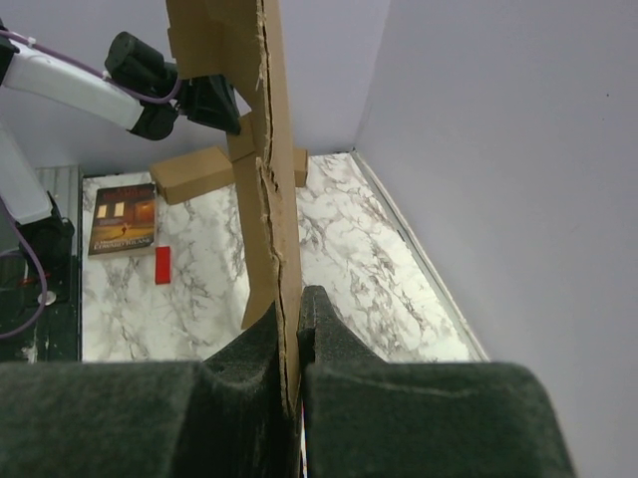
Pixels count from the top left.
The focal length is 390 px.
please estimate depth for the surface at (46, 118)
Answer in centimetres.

About 84.0 centimetres.

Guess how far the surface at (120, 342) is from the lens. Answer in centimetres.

About 69.2 centimetres.

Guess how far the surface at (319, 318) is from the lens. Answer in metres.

About 0.104 metres.

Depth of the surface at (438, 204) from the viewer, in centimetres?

About 88.9 centimetres.

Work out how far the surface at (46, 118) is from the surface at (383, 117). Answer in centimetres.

About 79.0 centimetres.

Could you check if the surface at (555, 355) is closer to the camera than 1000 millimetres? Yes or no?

Yes.

